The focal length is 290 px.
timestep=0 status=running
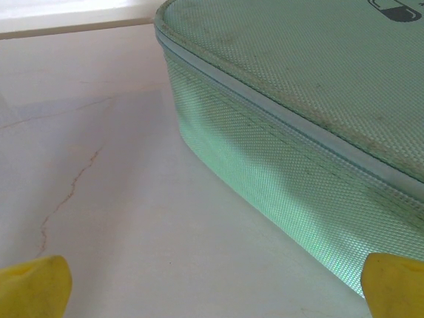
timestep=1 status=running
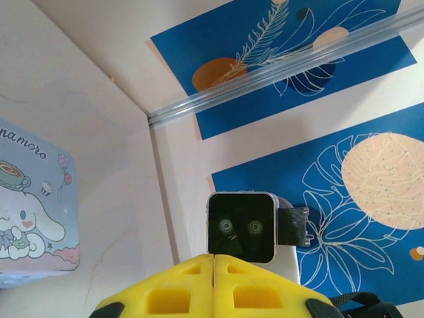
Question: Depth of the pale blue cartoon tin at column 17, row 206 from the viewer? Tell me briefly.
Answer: 23.5 centimetres.

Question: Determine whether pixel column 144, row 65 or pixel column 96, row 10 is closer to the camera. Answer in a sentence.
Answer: The nearer one is pixel column 96, row 10.

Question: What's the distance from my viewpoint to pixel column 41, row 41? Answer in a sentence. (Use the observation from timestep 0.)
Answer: It's 37.2 centimetres away.

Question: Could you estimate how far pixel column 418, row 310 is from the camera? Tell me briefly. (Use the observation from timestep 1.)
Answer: Around 59.2 centimetres.

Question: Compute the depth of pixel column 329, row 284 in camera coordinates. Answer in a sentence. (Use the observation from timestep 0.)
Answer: Pixel column 329, row 284 sits about 15.2 centimetres away.

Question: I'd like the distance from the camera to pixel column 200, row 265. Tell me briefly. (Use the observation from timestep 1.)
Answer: Approximately 8.2 centimetres.

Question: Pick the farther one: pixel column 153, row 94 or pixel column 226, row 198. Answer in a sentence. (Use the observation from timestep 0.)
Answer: The more distant is pixel column 153, row 94.

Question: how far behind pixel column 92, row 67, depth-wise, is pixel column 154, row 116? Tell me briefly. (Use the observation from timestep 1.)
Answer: Around 29.0 centimetres deeper.

